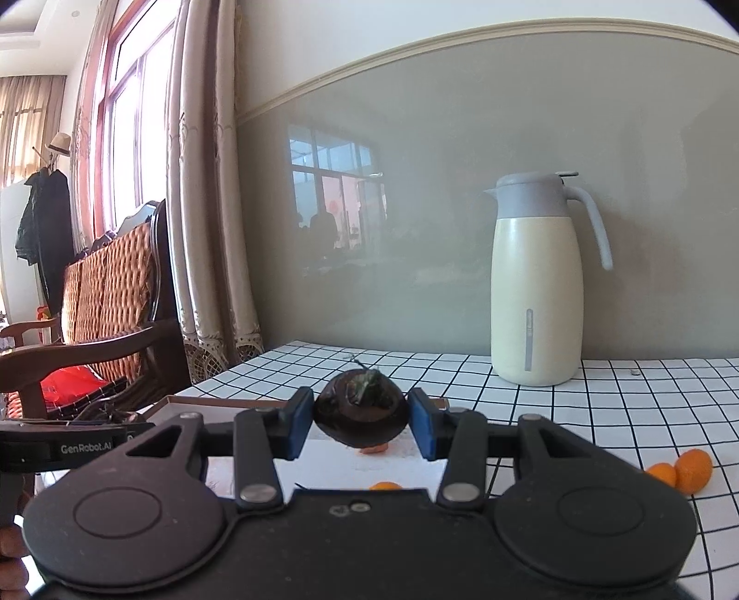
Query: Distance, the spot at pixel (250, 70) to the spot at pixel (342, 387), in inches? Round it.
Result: 35in.
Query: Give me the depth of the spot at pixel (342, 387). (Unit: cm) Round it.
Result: 13cm.
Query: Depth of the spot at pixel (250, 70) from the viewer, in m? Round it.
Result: 0.69m.
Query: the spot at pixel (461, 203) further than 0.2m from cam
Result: Yep.
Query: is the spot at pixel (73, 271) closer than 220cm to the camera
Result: Yep.
